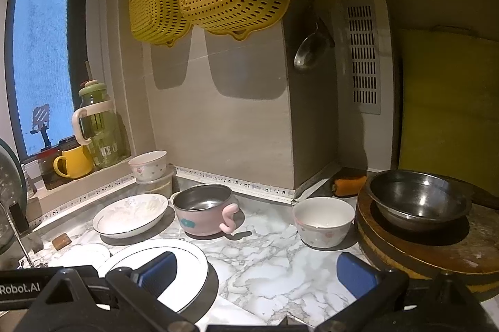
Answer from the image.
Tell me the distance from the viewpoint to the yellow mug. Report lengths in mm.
568mm

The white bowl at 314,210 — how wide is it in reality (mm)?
95mm

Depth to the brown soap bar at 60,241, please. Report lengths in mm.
497mm

